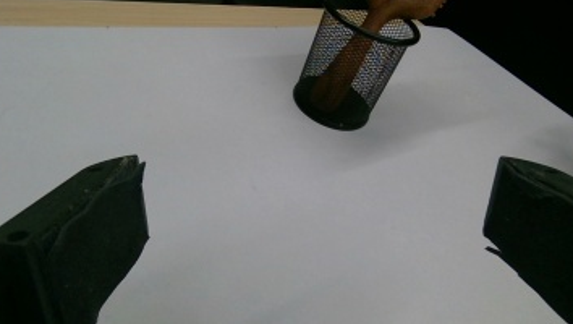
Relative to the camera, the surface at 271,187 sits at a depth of 10.5 in.
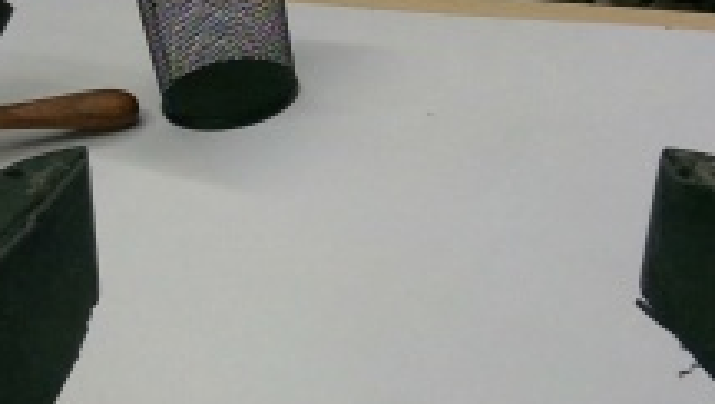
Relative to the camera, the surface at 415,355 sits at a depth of 9.9 in.
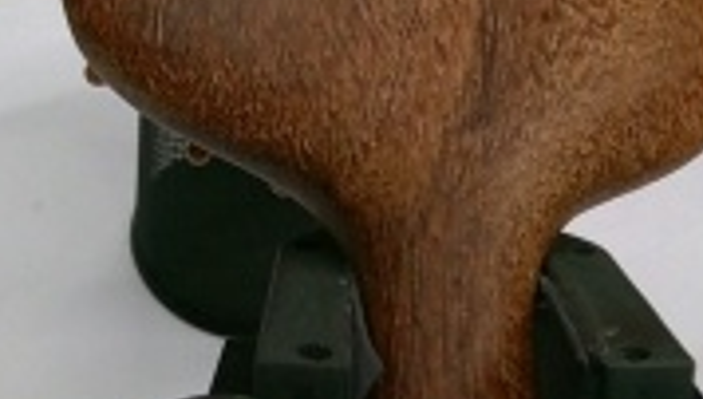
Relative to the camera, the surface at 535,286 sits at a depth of 3.8 in.
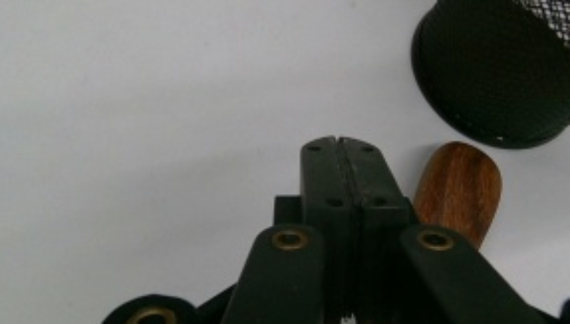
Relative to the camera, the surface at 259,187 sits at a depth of 6.5 in.
